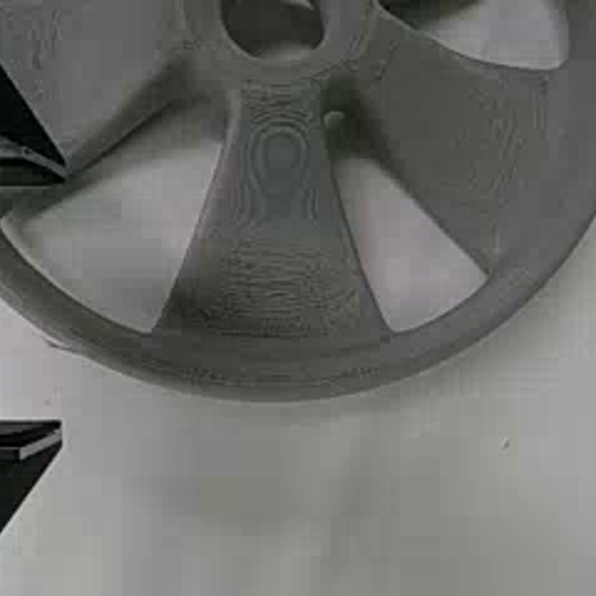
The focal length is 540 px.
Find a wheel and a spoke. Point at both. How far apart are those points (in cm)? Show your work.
Wheel: pixel (497, 137), depth: about 22.6 cm
Spoke: pixel (269, 281), depth: about 21.6 cm
Gap in the image plane: about 11.4 cm
Depth gap = 22.6 - 21.6 = 1.0 cm
Straight-line distance = sqrt(gap in the image plane^2 + depth gap^2) = sqrt(11.4^2 + 1.0^2) = 11.4 cm
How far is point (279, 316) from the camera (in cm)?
21.6
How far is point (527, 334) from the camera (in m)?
0.239
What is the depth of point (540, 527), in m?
0.230
